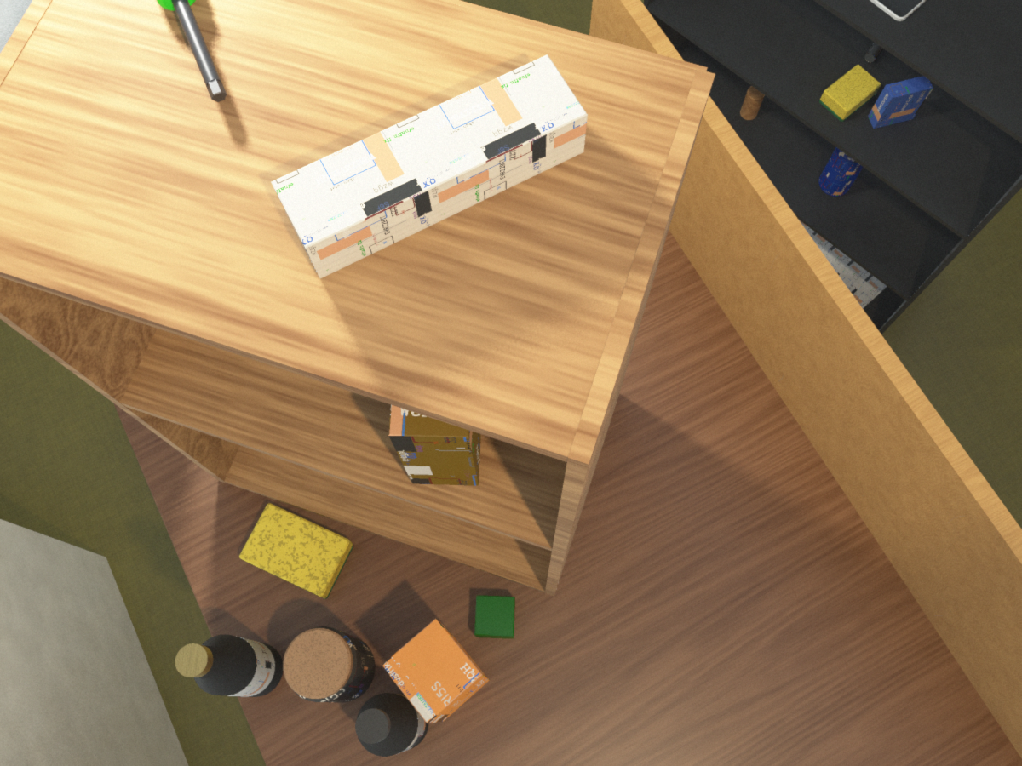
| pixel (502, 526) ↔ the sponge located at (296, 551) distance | 0.386 m |
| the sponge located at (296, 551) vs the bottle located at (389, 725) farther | The sponge |
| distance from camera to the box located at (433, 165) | 0.531 m |
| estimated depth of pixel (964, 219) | 1.623 m |
